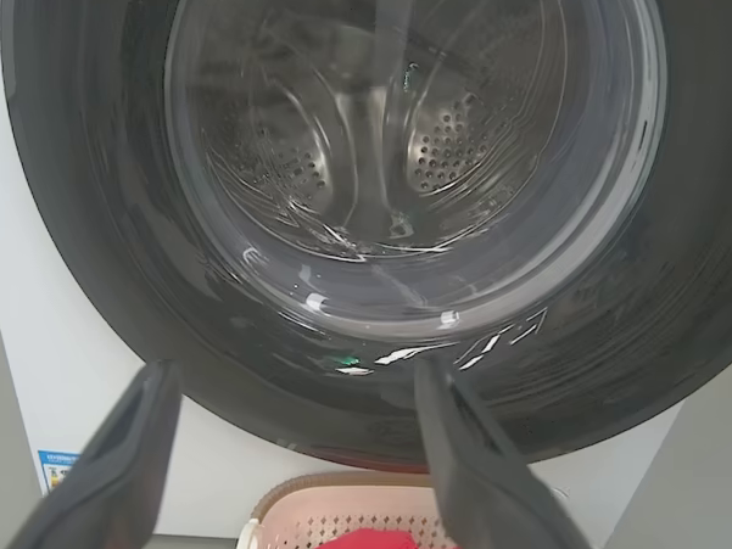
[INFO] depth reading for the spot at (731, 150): 40.2 cm
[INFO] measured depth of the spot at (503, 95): 43.7 cm
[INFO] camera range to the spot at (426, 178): 46.5 cm
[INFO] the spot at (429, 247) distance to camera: 48.8 cm
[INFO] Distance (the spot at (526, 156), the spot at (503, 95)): 4.9 cm
